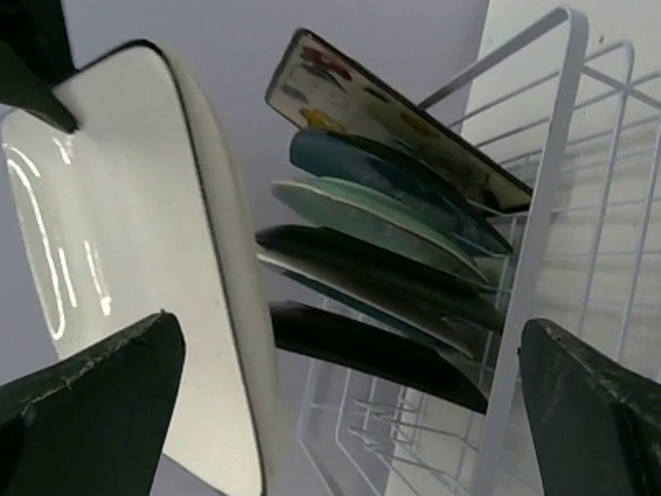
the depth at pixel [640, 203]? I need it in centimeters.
38.3
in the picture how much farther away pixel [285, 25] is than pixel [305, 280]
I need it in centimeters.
18.7
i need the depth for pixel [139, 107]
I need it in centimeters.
22.2
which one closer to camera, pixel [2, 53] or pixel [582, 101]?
pixel [2, 53]
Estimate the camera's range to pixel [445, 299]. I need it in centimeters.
42.4
